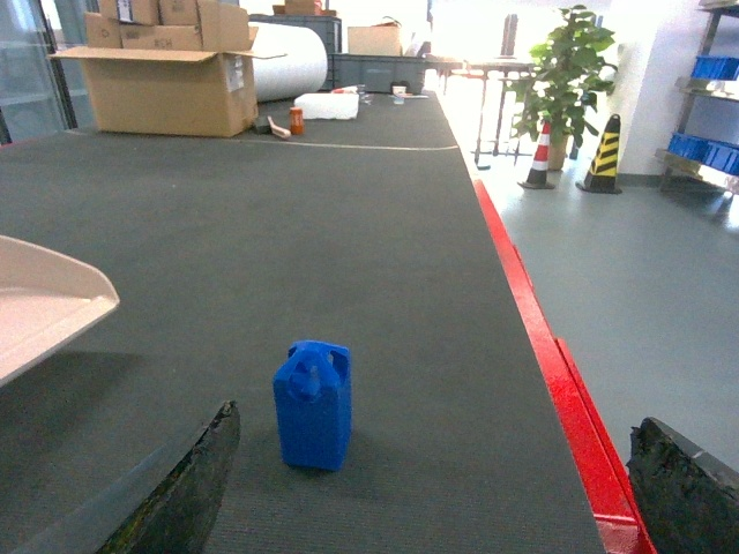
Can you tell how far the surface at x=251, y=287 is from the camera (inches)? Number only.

23

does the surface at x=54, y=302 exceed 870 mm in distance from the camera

Nope

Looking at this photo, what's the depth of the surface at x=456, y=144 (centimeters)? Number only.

146

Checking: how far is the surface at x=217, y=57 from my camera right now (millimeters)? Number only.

1344

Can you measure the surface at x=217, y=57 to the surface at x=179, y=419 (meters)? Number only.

1.28

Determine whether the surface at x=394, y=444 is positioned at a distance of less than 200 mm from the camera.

Nope

